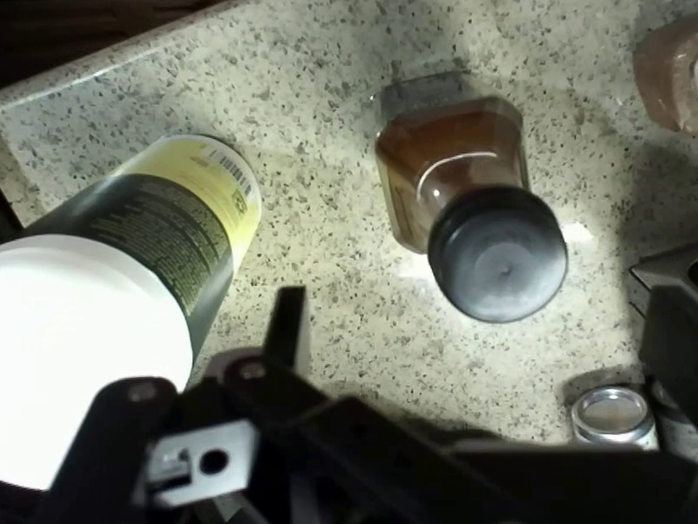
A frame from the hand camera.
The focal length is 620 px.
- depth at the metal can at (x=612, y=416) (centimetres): 42.1
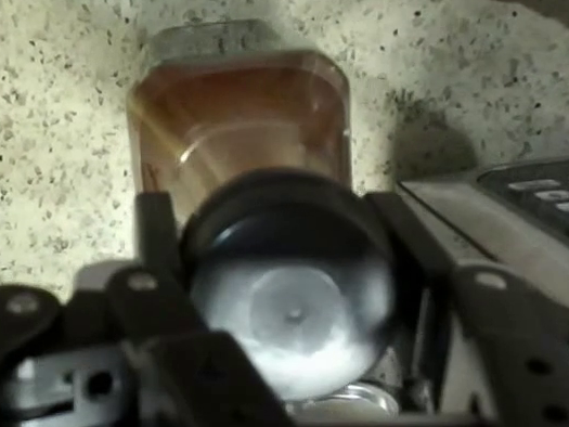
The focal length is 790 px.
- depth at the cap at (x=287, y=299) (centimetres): 14.6
